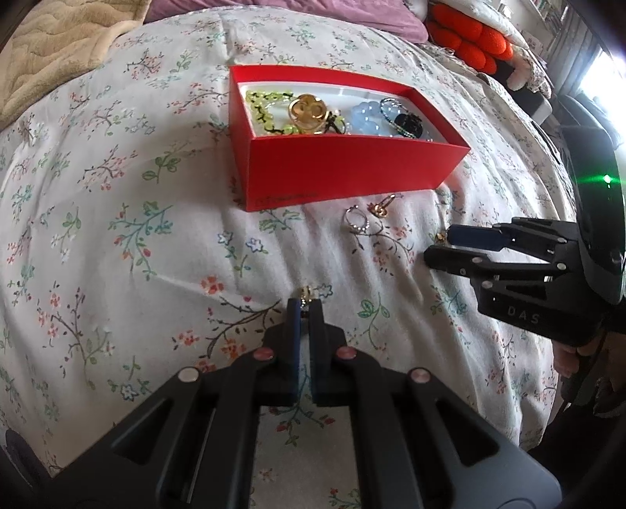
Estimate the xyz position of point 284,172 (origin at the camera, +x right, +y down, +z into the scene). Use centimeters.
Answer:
(-1.0, -3.9, 12.4)

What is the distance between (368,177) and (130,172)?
0.543ft

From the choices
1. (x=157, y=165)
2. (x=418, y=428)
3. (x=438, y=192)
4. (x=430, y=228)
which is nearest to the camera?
(x=418, y=428)

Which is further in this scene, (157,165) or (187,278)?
(157,165)

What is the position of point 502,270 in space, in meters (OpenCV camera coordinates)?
(0.116, 0.014, 0.104)

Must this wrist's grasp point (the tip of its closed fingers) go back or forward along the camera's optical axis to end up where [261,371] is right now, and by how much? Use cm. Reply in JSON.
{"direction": "back", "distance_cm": 6.0}

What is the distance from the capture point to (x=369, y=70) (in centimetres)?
28.4

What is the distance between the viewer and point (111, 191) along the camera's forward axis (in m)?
0.12

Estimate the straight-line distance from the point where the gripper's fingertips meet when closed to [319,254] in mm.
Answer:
34

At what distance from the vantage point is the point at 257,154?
106mm

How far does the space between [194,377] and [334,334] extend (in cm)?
5.6

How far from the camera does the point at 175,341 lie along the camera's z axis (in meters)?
0.10

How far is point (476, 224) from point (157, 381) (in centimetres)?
26.8

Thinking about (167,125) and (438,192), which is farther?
(438,192)

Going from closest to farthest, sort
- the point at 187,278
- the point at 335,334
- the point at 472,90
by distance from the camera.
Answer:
the point at 335,334, the point at 187,278, the point at 472,90

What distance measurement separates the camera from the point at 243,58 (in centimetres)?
22.3

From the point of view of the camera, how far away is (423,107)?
0.18 metres

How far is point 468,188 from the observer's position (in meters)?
0.20

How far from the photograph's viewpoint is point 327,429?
9.4 cm

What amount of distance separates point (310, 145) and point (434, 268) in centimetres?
11.8

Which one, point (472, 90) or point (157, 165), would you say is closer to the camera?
point (157, 165)

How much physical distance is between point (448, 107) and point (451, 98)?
48mm

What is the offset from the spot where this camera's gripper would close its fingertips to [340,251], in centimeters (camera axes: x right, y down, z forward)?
(2.4, -3.2, 1.6)

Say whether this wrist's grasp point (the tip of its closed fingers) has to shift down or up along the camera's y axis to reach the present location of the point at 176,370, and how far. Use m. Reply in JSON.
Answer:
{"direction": "down", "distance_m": 0.025}

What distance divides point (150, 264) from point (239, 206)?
0.210ft

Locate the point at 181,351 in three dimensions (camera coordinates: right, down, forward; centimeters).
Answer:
(-5.9, 5.1, 10.0)

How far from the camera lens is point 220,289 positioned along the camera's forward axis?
11.9 cm
